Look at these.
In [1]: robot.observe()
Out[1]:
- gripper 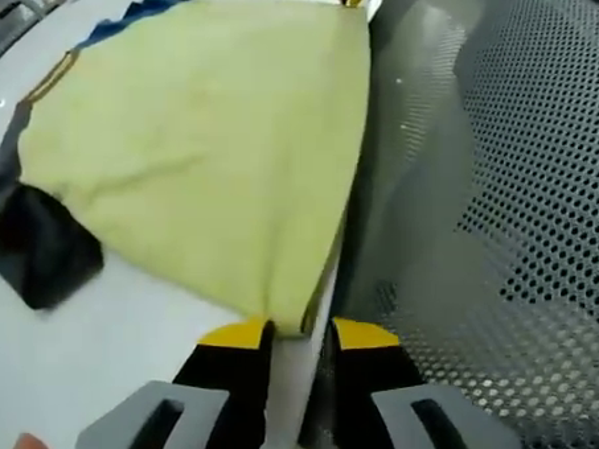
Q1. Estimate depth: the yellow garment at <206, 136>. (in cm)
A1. 18.4

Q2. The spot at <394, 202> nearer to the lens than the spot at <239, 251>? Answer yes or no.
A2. No

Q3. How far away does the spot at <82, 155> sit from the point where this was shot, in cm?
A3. 17.8

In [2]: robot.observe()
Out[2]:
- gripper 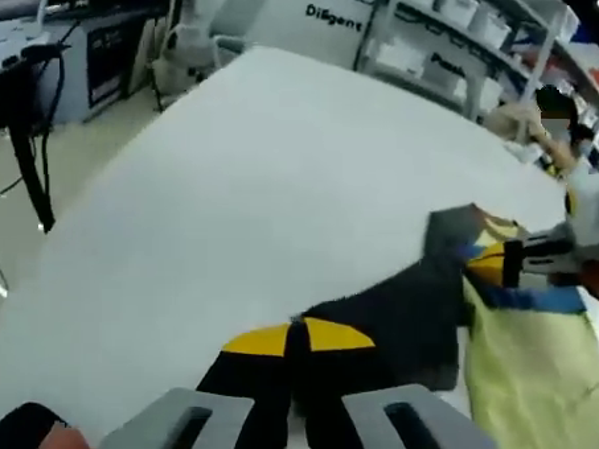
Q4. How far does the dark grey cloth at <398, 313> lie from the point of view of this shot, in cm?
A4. 19.0

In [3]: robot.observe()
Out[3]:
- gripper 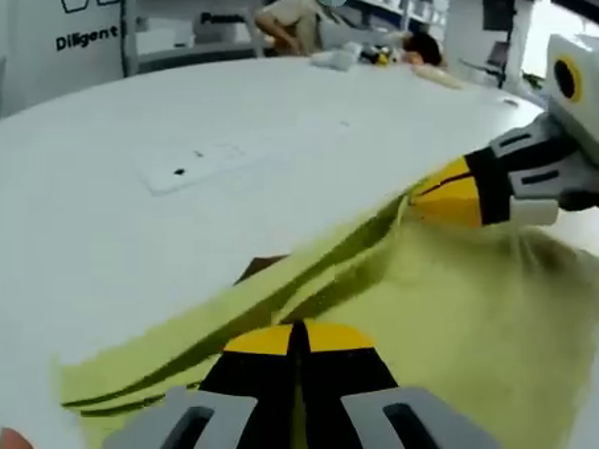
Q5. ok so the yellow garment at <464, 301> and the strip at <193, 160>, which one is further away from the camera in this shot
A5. strip

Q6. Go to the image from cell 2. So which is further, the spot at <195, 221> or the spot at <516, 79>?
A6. spot at <516, 79>

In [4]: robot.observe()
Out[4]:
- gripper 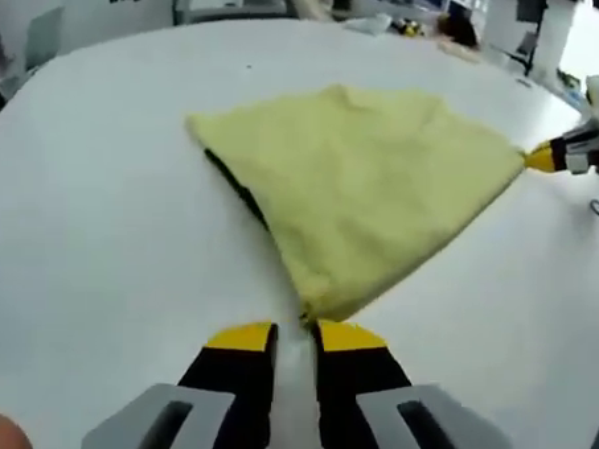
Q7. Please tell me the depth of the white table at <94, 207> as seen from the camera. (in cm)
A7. 16.4

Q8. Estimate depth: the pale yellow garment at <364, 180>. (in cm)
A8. 20.1

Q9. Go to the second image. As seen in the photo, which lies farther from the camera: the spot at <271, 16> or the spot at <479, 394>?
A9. spot at <271, 16>

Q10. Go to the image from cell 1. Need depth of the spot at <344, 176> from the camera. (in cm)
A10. 16.6

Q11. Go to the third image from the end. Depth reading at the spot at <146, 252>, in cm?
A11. 19.0

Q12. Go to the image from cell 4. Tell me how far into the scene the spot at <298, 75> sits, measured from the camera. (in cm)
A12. 36.9

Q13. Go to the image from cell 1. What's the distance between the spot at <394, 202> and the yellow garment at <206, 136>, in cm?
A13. 13.5

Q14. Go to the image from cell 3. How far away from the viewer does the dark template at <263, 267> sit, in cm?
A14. 15.3

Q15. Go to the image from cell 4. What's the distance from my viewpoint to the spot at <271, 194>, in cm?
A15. 17.8

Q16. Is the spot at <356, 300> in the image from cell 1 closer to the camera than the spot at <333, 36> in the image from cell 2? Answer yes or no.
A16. Yes

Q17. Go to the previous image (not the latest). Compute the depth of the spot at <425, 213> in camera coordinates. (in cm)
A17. 16.8

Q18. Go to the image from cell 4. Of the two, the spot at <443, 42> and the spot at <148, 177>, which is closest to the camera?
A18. spot at <148, 177>

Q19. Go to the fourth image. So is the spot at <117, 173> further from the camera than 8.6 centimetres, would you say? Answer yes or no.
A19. Yes

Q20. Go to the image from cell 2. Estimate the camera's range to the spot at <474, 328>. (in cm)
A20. 20.5

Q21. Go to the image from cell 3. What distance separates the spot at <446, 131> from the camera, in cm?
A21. 38.9

